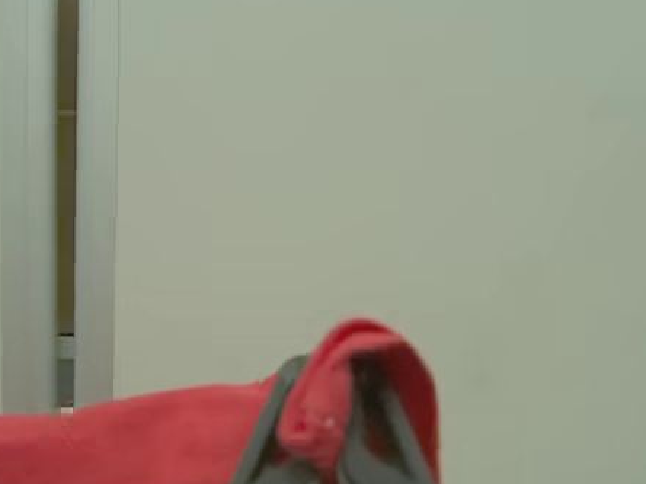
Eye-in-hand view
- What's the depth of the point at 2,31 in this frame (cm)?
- approx. 54cm
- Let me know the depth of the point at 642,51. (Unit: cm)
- approx. 54cm
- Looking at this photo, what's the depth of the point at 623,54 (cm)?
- approx. 54cm
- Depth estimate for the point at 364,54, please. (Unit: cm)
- approx. 54cm
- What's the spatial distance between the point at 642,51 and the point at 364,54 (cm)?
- approx. 20cm
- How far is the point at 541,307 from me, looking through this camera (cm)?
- approx. 53cm
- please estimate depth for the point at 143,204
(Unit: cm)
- approx. 53cm
